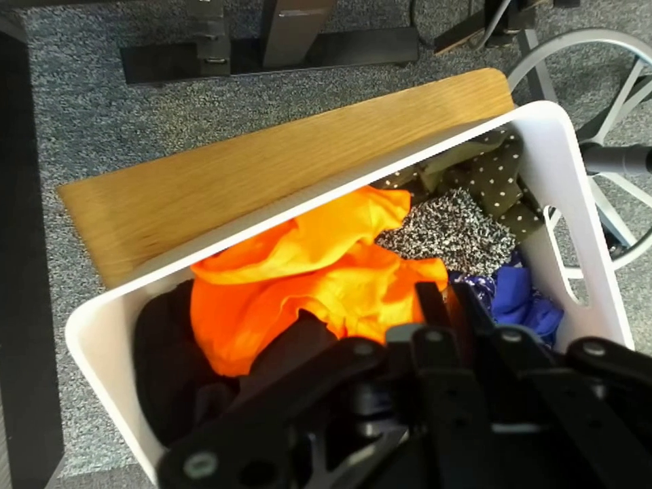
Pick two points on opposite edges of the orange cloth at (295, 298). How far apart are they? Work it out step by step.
Actual size ≈ 18.7 cm
Opposite edges: (198, 343), (395, 254)
Size in pixels = √((395 - 198)² + (343 - 254)²) = 216 px
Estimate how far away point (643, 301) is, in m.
1.452
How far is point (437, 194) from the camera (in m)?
0.478
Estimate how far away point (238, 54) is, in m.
1.068
